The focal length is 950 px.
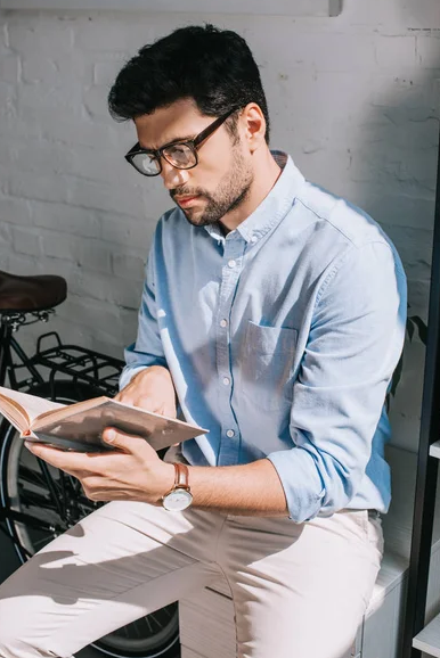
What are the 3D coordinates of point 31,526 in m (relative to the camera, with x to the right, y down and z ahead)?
(-0.49, 0.52, 2.49)

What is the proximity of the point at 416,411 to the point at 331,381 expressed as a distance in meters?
0.60

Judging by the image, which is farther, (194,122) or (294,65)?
(294,65)

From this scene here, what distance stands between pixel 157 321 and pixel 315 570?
0.58m

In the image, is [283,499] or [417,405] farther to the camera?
[417,405]

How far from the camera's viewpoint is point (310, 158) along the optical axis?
212 centimetres

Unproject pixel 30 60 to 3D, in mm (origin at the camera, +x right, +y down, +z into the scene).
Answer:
(-540, -764, 2711)

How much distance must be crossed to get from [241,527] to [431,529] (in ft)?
1.16

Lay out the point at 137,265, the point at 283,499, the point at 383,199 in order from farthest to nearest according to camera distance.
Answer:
the point at 137,265 > the point at 383,199 > the point at 283,499

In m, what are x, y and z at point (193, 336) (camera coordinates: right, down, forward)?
(-0.05, 0.01, 1.84)

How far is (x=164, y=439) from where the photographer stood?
1.53m

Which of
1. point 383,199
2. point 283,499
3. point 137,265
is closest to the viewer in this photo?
point 283,499

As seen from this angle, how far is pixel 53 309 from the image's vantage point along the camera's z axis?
100 inches

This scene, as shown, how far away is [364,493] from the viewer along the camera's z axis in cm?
173

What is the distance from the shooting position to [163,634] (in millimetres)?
2343

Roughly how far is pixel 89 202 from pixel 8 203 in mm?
403

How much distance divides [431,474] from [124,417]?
631mm

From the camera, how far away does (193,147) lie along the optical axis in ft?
5.31

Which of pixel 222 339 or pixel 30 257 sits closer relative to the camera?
pixel 222 339

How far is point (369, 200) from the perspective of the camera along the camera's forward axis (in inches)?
80.3

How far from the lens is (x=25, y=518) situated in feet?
8.26

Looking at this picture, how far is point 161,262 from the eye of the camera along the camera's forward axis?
192 centimetres

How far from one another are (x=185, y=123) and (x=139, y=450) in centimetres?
57
